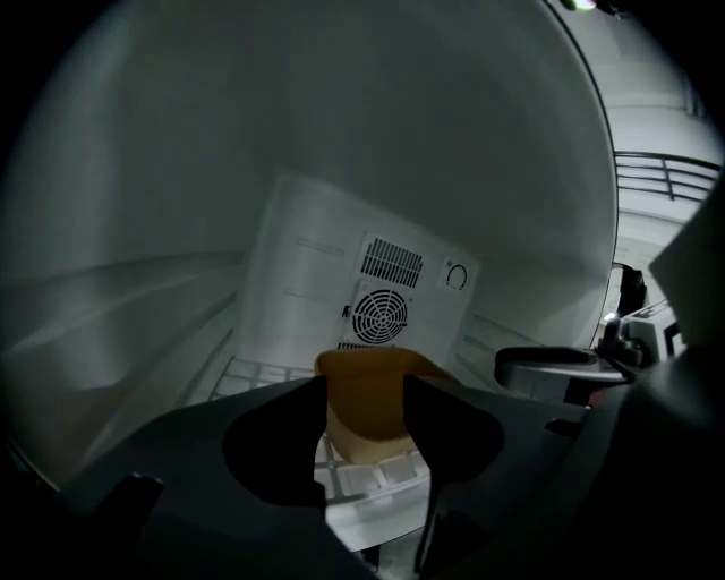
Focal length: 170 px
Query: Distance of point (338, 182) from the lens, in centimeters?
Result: approximately 16.7 cm
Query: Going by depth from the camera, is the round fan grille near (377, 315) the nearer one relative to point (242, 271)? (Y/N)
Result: N
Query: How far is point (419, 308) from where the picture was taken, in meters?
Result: approximately 0.259 m
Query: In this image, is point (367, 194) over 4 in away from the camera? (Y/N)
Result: Y
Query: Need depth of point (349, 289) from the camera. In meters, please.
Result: approximately 0.215 m
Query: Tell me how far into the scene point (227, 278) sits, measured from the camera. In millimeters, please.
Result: approximately 120 mm
